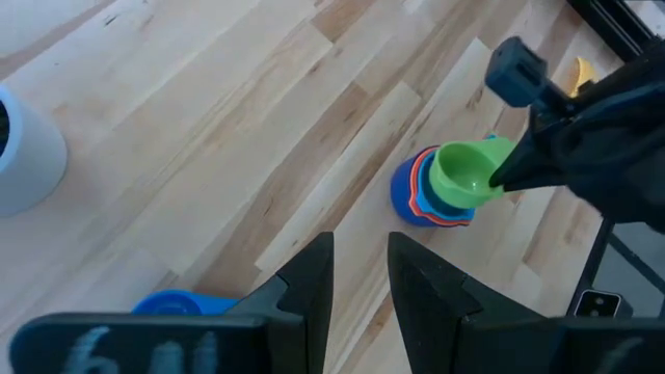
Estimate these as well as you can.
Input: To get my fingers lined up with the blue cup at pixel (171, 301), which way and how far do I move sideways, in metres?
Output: Left: 0.146 m
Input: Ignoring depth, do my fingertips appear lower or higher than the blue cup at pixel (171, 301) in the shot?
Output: Higher
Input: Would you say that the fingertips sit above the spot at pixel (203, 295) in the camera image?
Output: Yes
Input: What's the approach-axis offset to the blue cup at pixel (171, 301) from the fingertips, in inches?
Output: Around 5.2 in
